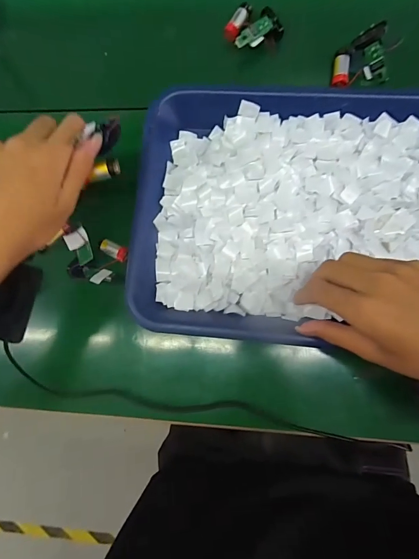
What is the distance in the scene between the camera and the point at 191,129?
396 millimetres

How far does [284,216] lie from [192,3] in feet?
1.195

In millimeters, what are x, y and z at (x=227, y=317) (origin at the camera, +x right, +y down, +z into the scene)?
(18, 40, 352)

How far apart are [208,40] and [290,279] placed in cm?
39.8

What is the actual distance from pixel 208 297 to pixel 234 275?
0.115 ft

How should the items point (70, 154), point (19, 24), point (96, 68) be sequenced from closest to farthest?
point (70, 154) → point (19, 24) → point (96, 68)

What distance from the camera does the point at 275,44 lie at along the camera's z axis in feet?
1.318

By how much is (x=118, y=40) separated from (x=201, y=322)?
0.427 meters

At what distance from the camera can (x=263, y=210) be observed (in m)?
0.364

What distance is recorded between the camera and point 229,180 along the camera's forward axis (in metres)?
0.365

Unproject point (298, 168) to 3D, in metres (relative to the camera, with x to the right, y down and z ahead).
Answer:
(0.090, -0.111, 0.364)

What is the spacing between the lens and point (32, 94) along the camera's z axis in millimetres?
493

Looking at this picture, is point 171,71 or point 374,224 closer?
point 374,224

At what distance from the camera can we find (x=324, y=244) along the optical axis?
347mm

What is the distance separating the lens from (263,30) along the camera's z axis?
1.276ft

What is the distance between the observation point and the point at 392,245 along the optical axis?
1.126ft

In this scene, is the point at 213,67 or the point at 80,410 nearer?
the point at 80,410

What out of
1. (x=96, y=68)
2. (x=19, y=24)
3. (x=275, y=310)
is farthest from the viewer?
(x=96, y=68)

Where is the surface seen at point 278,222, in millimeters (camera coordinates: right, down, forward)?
(69, -56, 357)

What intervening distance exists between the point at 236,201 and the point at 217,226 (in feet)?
0.104

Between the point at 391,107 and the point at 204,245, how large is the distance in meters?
0.227

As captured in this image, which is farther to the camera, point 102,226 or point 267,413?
point 102,226

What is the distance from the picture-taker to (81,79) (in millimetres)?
512
